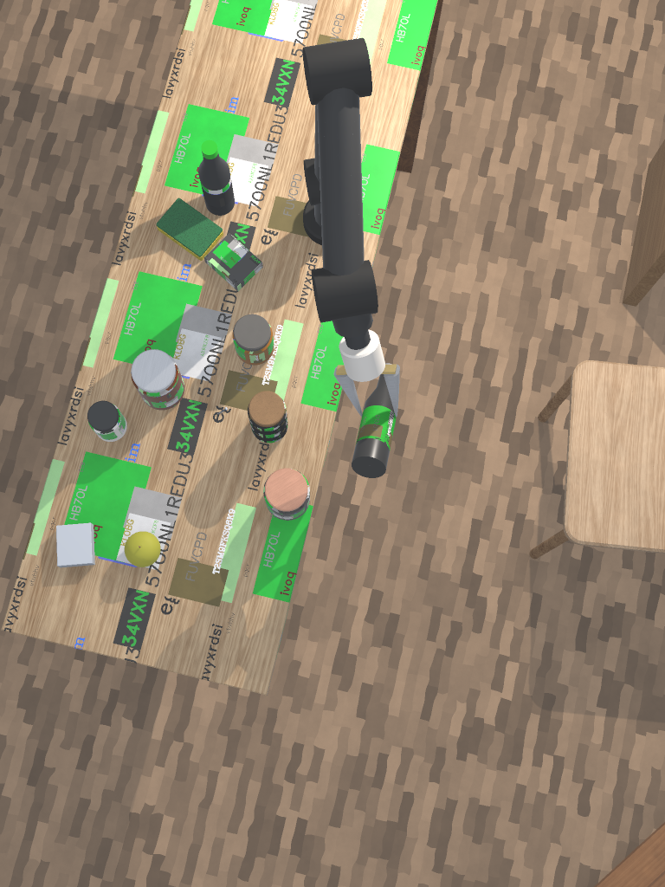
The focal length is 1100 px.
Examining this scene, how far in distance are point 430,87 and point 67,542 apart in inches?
74.60

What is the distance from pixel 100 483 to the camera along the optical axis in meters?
2.107

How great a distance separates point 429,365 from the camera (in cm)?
306.3

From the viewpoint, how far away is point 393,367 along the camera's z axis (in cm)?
183.8

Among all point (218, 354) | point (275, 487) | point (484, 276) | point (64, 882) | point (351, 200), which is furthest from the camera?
point (484, 276)

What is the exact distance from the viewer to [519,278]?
3123mm

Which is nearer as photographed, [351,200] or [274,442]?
[351,200]

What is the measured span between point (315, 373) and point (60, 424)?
3.658 feet

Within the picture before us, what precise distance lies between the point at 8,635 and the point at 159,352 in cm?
121.5

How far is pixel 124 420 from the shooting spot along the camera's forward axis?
2097 mm

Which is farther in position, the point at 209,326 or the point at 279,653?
the point at 279,653

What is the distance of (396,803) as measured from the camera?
2.808 m

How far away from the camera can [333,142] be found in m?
1.645

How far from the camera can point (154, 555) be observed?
6.664 ft

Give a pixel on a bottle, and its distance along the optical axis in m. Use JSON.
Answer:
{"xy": [216, 180], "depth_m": 2.087}

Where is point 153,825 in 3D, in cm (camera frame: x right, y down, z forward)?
(-45.5, 97.1, 278.8)

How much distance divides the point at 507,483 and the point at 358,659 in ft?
2.049

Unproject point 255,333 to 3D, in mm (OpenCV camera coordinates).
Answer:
(-145, -207, 2073)
